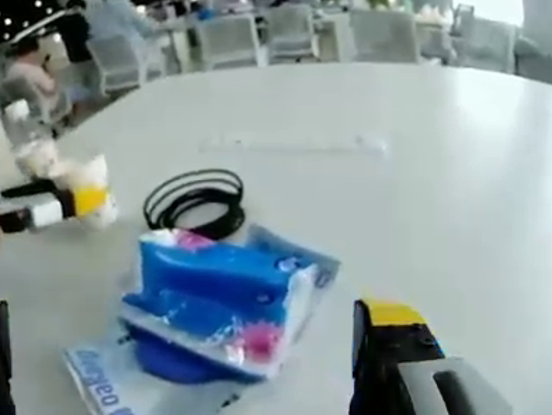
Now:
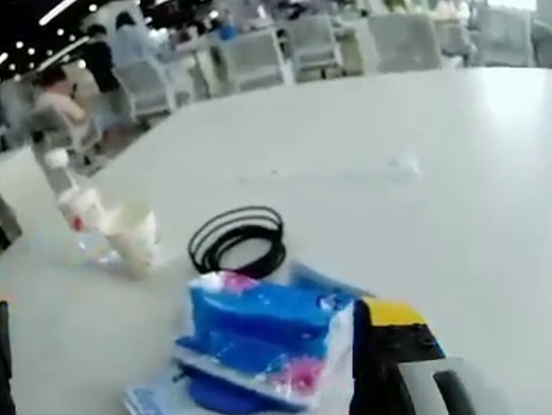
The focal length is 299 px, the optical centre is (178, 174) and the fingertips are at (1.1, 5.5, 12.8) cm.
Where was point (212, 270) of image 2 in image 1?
[166, 228]
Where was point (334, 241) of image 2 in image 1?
[296, 209]
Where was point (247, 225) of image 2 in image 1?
[207, 188]
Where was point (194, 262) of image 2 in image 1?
[148, 221]
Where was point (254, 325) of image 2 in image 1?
[207, 283]
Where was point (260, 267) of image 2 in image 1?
[217, 229]
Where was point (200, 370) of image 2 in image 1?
[148, 332]
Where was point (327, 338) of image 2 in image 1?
[285, 301]
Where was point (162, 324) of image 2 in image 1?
[109, 281]
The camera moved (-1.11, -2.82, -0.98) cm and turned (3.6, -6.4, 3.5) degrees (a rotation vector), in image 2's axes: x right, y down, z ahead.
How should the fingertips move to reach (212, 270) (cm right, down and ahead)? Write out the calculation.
Match in image 1: (166, 228)
Lens distortion: too large to triangulate
Depth by eye ≈ 31.3 cm
Right of the camera ≈ 3.7 cm
Down from the camera ≈ 10.5 cm
Offset = (right, down, depth) - fingertips = (3.7, 10.5, 31.3) - (1.1, 5.5, 12.8) = (2.6, 5.0, 18.5) cm
Is that point where the fingertips would close? no
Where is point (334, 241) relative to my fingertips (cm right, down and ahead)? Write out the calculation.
Match in image 1: (296, 209)
Lens distortion: too large to triangulate
Depth by eye ≈ 29.9 cm
Right of the camera ≈ 17.7 cm
Down from the camera ≈ 7.5 cm
Offset = (right, down, depth) - fingertips = (17.7, 7.5, 29.9) - (1.1, 5.5, 12.8) = (16.6, 2.0, 17.1) cm
Is that point where the fingertips would close? no
